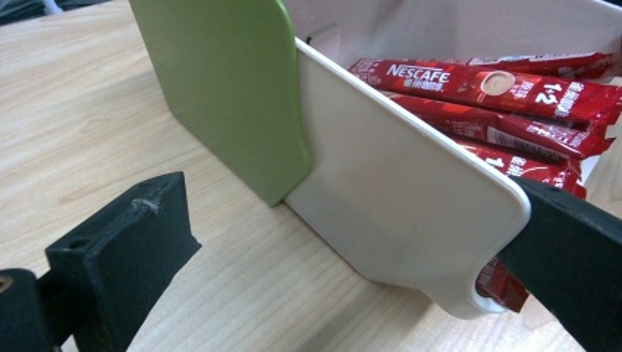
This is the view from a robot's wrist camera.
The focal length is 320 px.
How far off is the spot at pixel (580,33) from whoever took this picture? The spot at pixel (580,33) sits about 15.5 centimetres away.
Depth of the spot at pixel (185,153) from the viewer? Roughly 22.4 centimetres.
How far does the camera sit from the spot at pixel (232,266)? The spot at pixel (232,266) sits about 17.6 centimetres away.
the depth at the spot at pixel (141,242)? I'd estimate 6.5 centimetres.
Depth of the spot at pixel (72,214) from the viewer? Approximately 19.0 centimetres.
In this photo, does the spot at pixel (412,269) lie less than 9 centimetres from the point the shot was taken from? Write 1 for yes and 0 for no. 0
